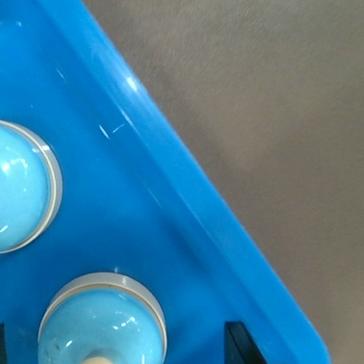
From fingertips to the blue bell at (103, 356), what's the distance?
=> 0.012 m
